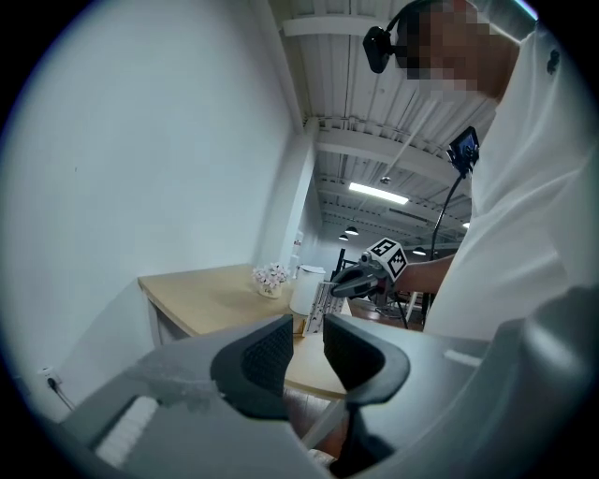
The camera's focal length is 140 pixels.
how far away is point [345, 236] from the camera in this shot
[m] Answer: 4.477
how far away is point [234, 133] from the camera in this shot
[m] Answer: 0.765
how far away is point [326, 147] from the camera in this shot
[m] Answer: 1.926
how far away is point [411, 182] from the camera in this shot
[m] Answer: 2.503
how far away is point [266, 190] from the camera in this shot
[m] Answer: 1.398
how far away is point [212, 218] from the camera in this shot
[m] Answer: 0.832
